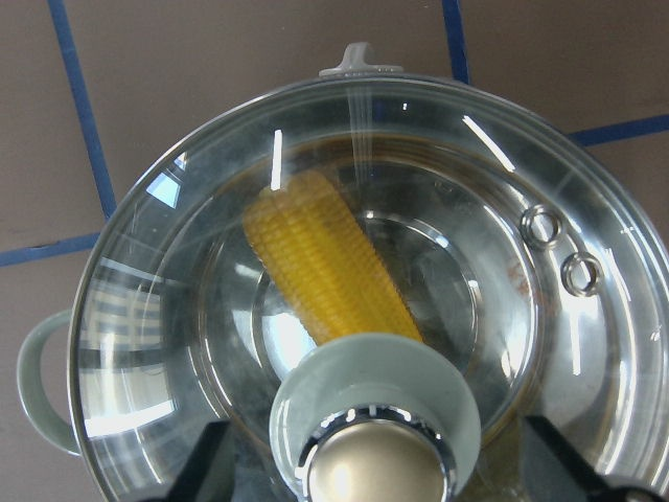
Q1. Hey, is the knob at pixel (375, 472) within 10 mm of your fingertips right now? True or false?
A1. false

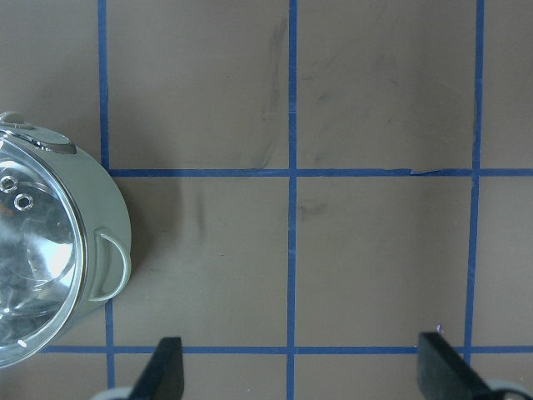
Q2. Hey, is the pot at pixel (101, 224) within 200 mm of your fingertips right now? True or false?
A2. false

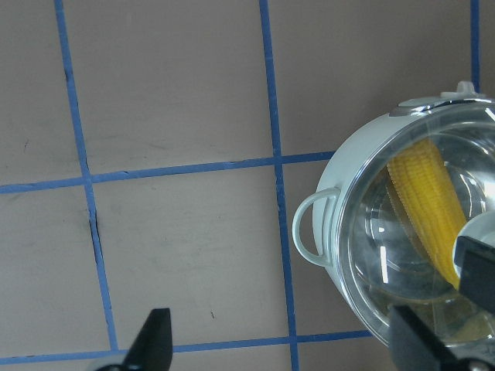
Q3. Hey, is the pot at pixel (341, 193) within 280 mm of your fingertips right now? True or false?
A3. true

